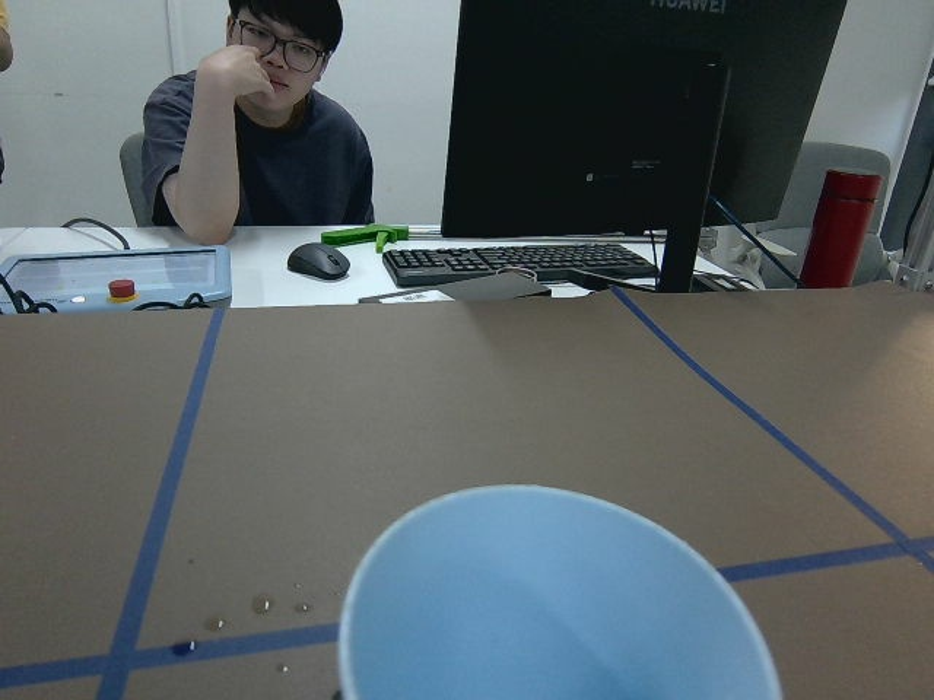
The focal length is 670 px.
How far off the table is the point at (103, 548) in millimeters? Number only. 0
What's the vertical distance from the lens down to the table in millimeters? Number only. 241
